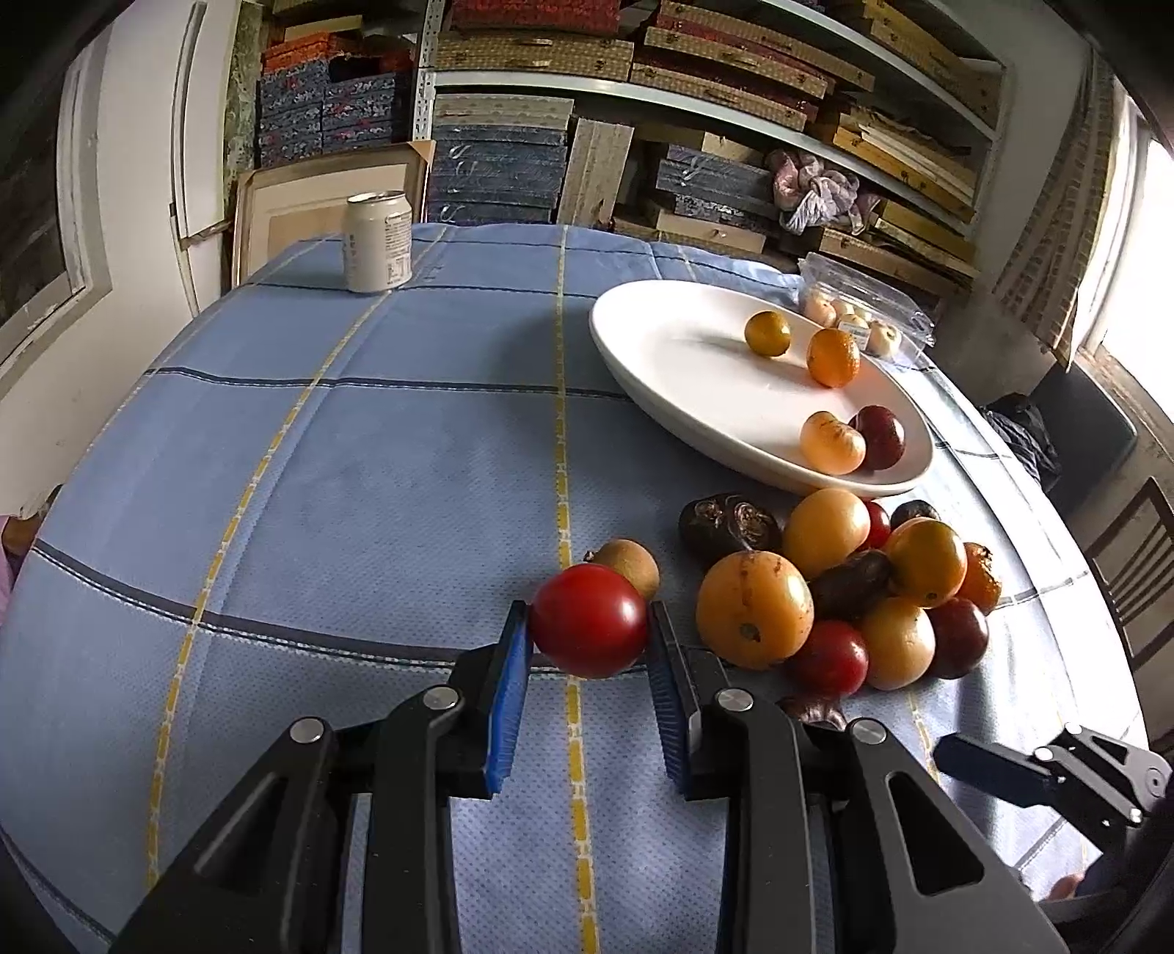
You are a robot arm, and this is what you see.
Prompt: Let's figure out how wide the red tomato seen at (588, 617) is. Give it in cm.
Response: 3.1 cm

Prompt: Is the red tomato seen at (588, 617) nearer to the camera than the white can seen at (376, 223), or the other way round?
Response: the red tomato

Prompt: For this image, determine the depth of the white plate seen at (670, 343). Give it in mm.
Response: 323 mm

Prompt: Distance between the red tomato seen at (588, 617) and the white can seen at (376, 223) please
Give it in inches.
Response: 14.3 in

